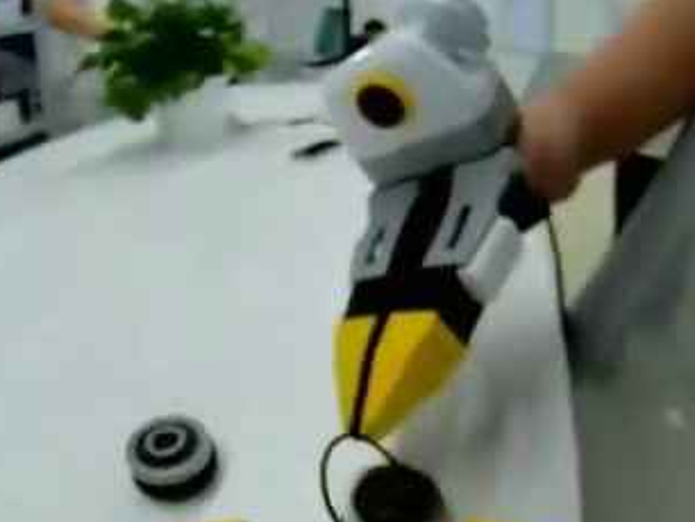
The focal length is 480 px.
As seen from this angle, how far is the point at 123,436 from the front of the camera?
222mm

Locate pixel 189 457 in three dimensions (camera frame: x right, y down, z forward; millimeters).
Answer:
(-70, 86, 192)

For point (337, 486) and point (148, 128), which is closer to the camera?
point (337, 486)

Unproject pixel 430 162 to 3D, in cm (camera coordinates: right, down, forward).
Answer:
(3.9, -4.7, 22.2)

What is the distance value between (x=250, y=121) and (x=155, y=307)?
2.614 feet

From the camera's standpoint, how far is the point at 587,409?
0.27 metres

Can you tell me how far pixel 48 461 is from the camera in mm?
201

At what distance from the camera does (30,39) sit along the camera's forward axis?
212.3 cm

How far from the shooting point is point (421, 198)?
8.91 inches

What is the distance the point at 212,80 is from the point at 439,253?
785mm

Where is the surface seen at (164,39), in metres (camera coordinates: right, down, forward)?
(-0.311, -0.387, 0.730)

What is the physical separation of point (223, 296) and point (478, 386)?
7.75 inches

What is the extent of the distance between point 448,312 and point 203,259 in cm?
28.9

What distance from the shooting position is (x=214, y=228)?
0.48 m

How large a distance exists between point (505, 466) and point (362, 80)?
189 mm

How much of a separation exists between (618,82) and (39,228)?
61.7 centimetres

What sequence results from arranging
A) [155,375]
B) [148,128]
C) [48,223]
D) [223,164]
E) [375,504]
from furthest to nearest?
[148,128] → [223,164] → [48,223] → [155,375] → [375,504]

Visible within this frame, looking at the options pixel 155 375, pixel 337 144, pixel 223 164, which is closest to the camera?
pixel 155 375

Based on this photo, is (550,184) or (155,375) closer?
(550,184)

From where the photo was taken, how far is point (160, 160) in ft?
2.56

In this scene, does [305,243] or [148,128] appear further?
[148,128]

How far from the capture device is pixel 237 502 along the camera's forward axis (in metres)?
0.19

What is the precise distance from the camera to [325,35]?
79.31 inches
